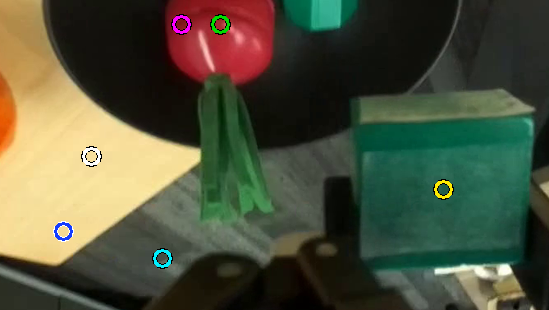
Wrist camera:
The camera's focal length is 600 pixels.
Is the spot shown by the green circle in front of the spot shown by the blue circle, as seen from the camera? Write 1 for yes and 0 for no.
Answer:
1
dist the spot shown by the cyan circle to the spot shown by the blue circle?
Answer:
1.681 m
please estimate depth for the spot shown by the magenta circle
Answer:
0.285 m
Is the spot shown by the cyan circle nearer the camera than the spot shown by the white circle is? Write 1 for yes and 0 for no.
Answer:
0
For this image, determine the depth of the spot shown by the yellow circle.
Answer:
0.145 m
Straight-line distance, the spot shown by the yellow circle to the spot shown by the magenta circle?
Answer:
0.177 m
